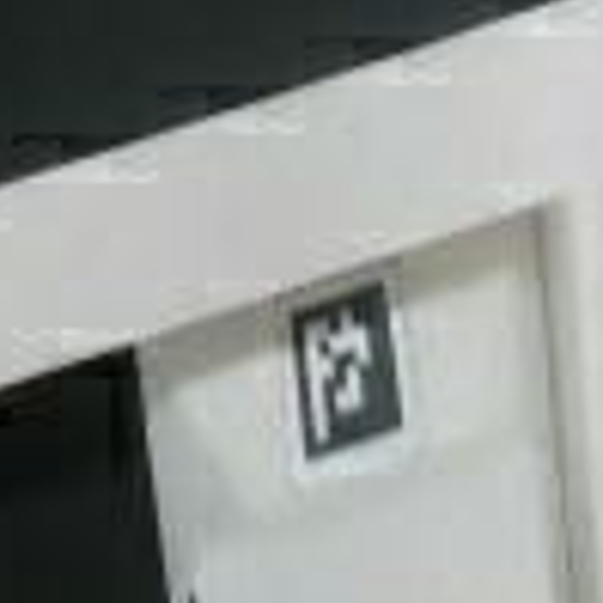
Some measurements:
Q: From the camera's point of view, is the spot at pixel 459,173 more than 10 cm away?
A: Yes
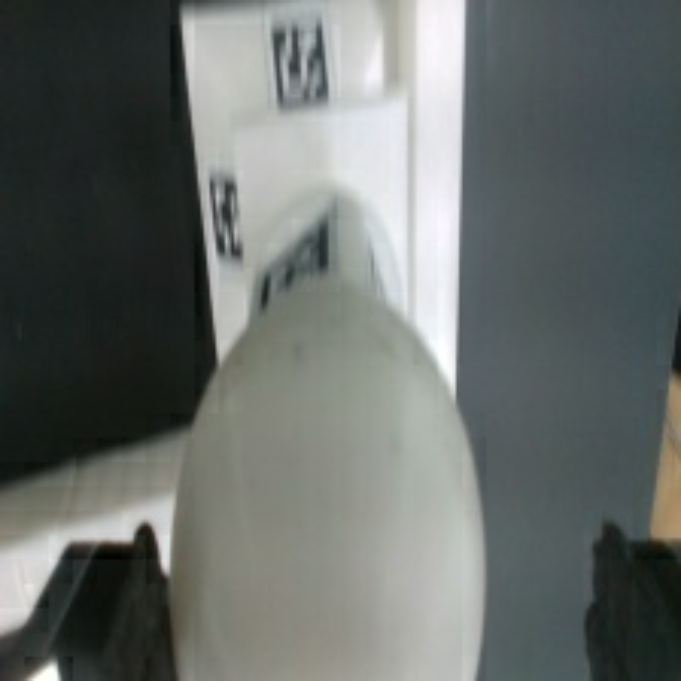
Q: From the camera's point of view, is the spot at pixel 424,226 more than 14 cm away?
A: Yes
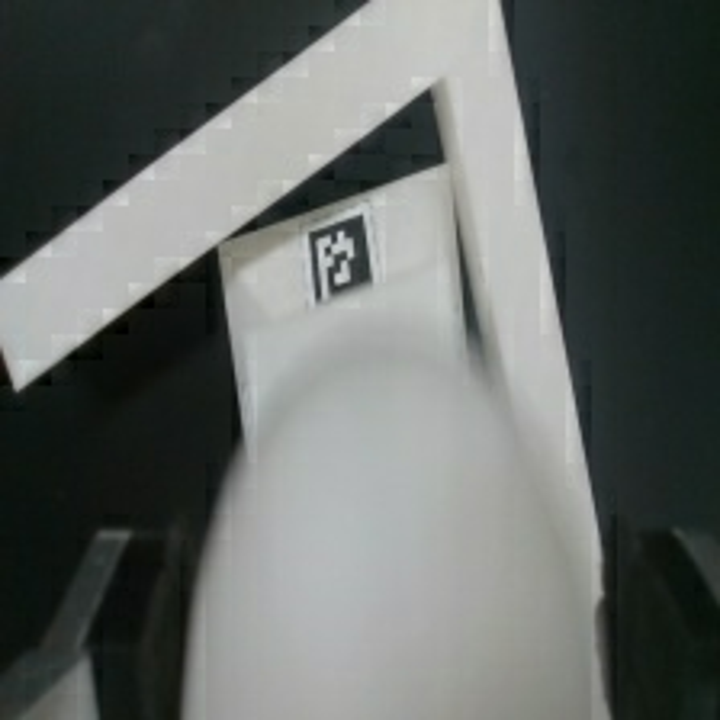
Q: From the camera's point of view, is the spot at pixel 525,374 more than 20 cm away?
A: No
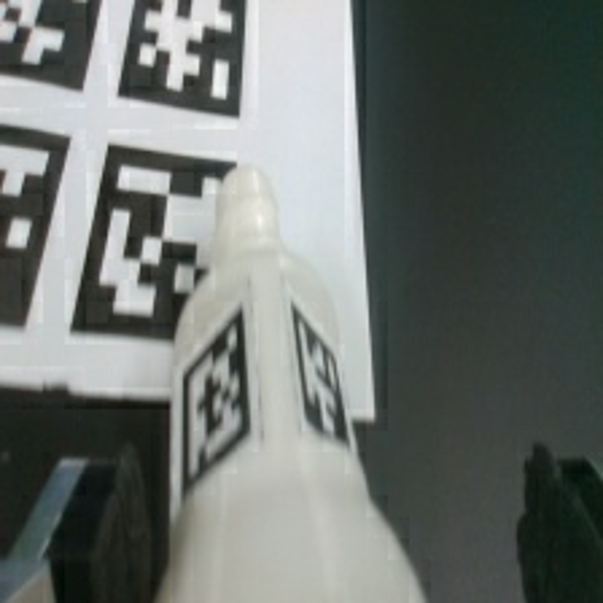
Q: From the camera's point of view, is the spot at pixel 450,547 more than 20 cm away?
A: No
